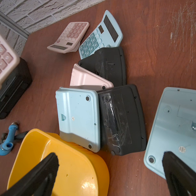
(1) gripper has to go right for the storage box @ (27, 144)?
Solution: No
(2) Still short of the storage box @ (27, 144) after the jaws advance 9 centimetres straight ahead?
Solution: Yes
